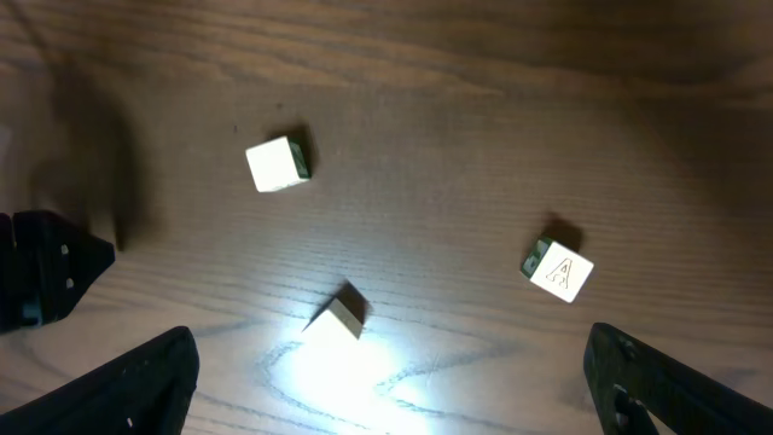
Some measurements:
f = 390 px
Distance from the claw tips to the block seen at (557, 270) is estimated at 19.1cm.
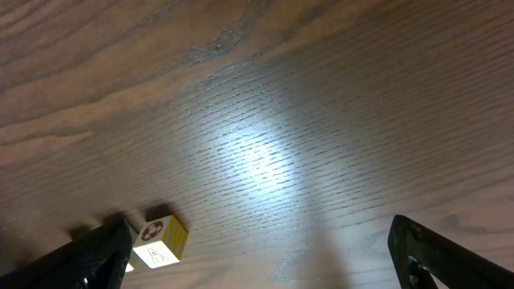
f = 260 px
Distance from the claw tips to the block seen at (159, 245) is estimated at 15.1cm.
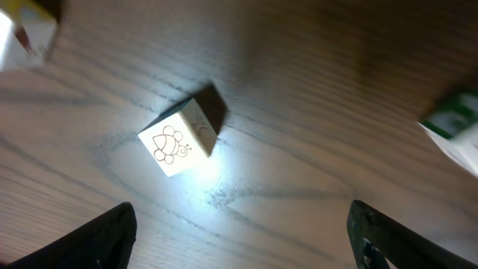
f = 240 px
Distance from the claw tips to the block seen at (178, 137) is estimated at 5.6cm.
